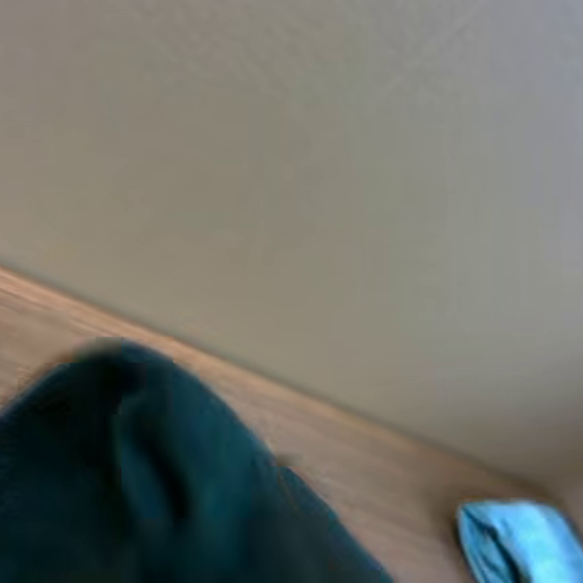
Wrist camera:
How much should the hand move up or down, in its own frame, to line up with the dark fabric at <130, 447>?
0.119 m down
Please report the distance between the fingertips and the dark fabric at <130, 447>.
0.189 m
